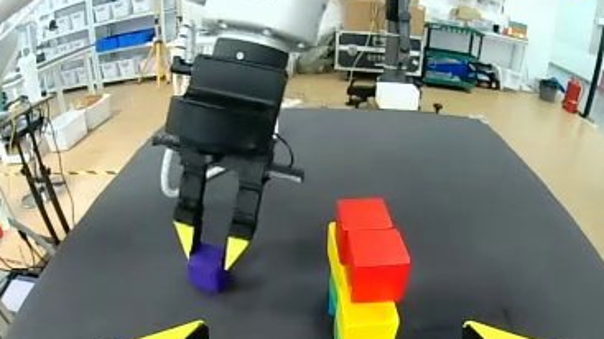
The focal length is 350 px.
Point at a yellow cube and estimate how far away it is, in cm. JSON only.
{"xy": [367, 325], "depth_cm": 18.2}
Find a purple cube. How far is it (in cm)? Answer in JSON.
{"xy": [208, 275], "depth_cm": 28.6}
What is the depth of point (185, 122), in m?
0.194
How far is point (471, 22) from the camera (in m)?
3.725
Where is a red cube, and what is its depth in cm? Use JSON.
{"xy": [379, 267], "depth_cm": 17.8}
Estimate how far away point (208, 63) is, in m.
0.225
